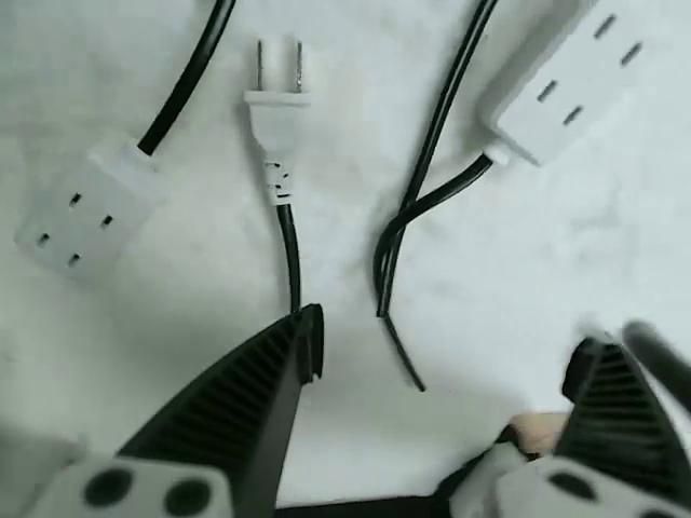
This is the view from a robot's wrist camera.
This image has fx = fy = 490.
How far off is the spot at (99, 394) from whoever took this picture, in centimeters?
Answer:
23.7cm
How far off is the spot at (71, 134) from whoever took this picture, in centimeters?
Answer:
17.6cm
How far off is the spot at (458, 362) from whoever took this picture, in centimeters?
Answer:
22.5cm
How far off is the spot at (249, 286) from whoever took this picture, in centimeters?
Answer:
20.6cm
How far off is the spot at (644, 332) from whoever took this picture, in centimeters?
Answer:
21.4cm
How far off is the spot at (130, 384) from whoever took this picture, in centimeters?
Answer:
23.4cm
